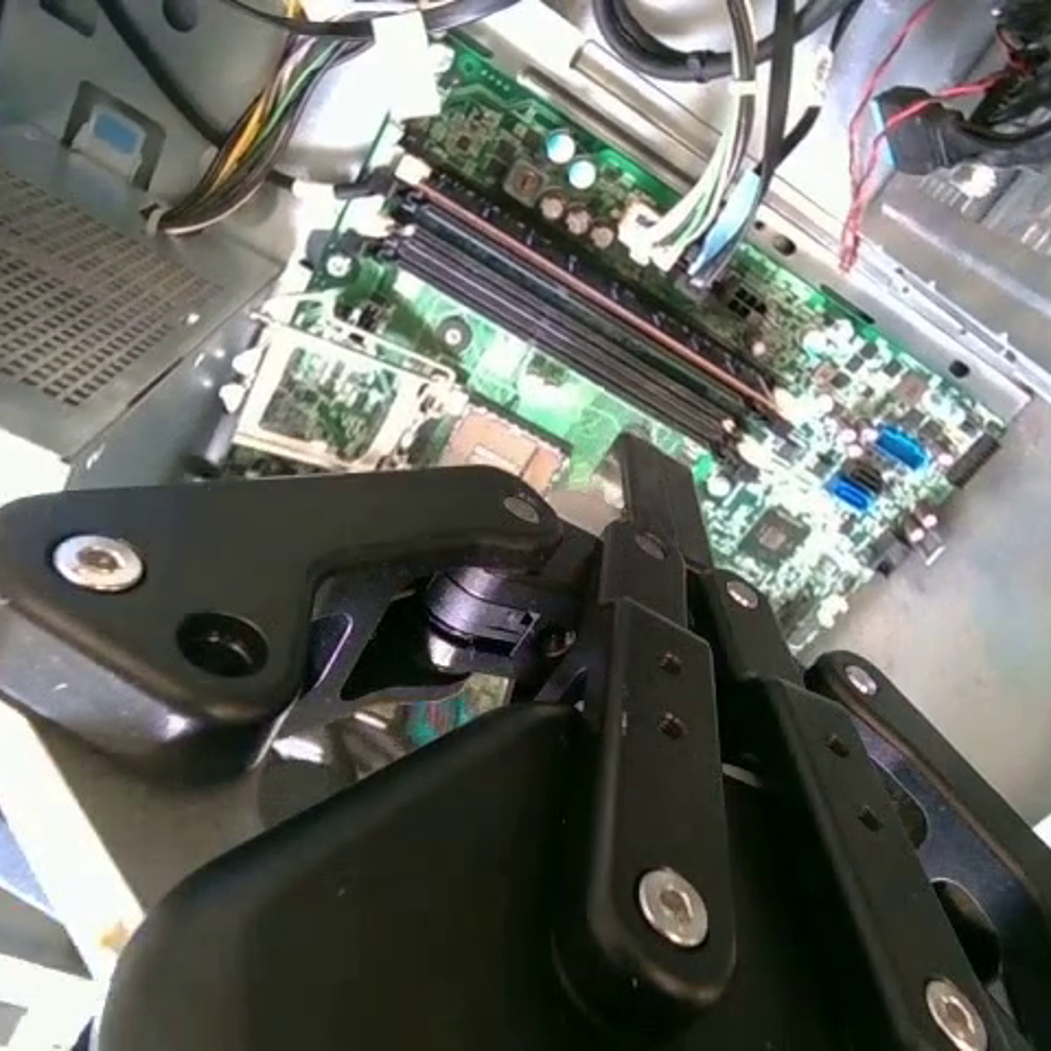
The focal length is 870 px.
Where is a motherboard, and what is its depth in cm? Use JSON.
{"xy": [476, 327], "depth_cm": 30.1}
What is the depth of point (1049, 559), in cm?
28.9
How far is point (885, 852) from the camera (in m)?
0.08
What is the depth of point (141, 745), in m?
0.07
